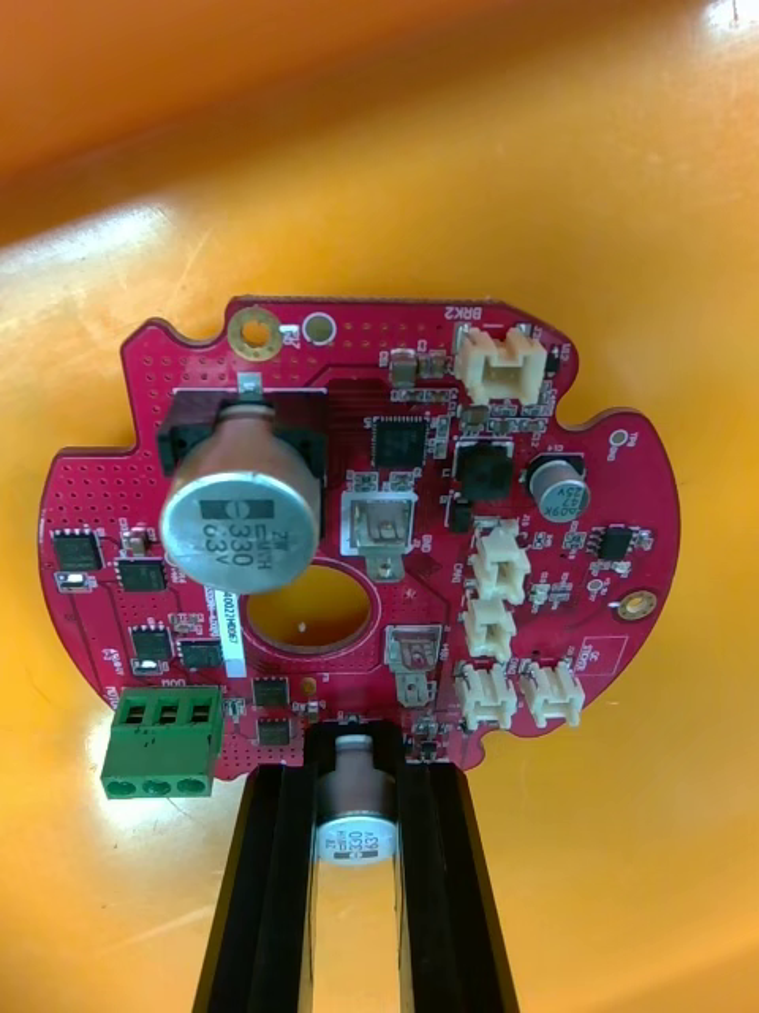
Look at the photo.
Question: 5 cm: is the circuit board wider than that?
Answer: yep

